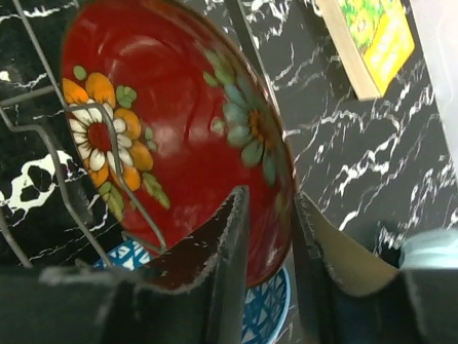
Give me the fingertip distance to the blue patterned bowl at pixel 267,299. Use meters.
About 0.086 m

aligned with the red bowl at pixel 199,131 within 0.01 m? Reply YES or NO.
NO

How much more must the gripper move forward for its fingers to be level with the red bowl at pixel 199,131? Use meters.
About 0.048 m

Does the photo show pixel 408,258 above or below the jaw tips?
Below

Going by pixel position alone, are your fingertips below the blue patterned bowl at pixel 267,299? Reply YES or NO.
NO

